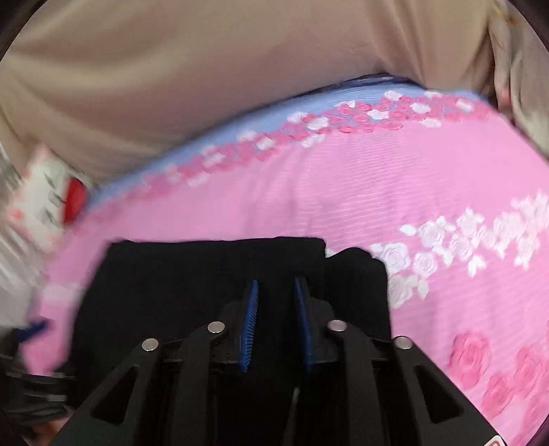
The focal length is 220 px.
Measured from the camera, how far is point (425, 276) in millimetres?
125

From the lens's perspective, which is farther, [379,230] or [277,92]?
[277,92]

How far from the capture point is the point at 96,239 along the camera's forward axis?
0.370m

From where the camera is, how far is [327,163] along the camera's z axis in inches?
9.81

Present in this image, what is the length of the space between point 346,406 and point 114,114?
0.571 metres

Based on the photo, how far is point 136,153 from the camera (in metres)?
0.501

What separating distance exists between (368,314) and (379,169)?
162 mm

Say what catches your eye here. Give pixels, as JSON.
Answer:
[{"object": "pants", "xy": [205, 283]}]

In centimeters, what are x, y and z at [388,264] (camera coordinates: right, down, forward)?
(8.3, 3.0, 14.2)

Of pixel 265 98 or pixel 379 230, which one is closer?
pixel 379 230

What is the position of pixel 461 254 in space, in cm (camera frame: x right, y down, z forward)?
(14.3, 2.2, 12.0)

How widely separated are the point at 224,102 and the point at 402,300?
433 millimetres

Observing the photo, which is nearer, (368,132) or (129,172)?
(368,132)

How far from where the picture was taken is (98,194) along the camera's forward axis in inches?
24.23

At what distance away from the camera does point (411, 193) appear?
0.578ft

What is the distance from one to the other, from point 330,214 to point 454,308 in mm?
133

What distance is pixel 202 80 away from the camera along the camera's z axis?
31.8 cm

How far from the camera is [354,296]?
0.120 m
